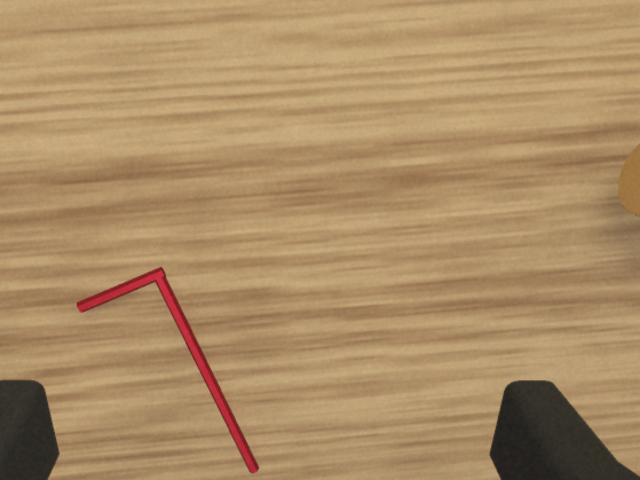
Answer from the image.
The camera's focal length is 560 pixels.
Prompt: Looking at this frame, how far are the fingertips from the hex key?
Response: I'd put it at 8.5 cm.

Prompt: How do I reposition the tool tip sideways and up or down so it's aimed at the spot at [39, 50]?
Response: 7.1 cm to the left and 5.9 cm up, then it's aligned.

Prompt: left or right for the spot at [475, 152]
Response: Going by the photo, right.

